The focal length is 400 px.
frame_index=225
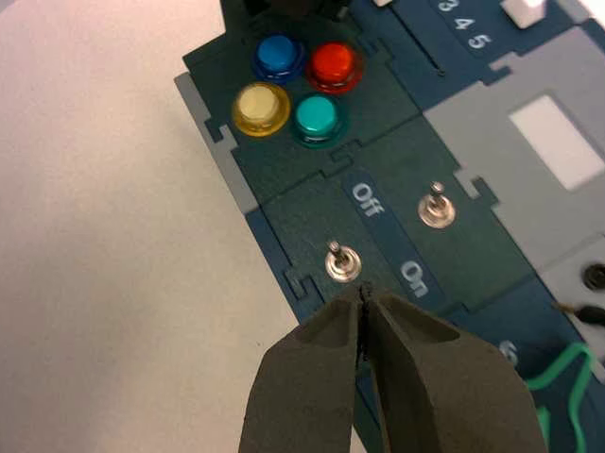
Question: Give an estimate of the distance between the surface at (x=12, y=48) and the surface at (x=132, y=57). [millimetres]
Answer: Around 126 millimeters

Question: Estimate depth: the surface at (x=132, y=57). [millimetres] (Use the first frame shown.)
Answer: Around 369 millimeters

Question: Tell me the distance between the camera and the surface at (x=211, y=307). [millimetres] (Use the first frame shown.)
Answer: Around 295 millimeters

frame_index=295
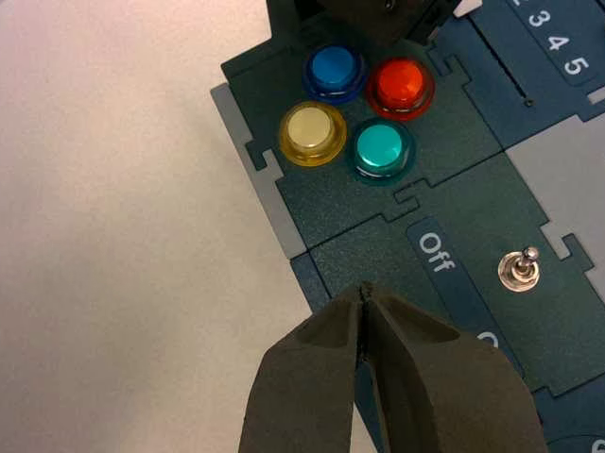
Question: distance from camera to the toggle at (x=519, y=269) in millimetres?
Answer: Around 156 millimeters

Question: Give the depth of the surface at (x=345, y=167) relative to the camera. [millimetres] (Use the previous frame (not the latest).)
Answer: Around 209 millimeters

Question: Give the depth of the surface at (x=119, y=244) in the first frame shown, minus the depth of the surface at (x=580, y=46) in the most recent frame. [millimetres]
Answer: 148 millimeters

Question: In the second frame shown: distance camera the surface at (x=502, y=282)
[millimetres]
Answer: Around 160 millimeters

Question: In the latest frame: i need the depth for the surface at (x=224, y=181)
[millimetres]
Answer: Around 294 millimeters

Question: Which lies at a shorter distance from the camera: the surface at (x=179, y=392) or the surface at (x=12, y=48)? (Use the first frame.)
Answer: The surface at (x=179, y=392)

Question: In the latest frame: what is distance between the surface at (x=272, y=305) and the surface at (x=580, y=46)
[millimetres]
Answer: Around 221 millimeters

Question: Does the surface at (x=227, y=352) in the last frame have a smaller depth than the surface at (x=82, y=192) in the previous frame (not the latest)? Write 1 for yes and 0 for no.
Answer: 1

